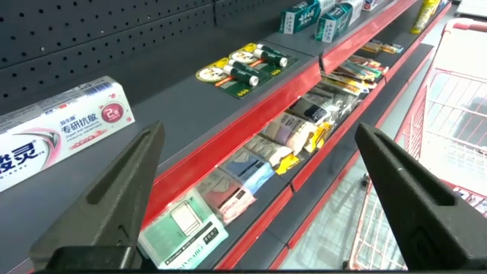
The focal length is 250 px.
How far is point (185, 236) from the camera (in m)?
0.595
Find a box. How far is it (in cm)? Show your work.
Location: (48, 130)
Edges: (42, 101), (69, 155)
Apparent span = √((69 − 42)² + (155 − 101)²) = 60 px
Physical span ≈ 7.0 cm
Depth = focal length × physical span / apparent span = 250 × 7.0 / 60 = 29.2 cm
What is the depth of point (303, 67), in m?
0.457
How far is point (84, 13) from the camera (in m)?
0.434
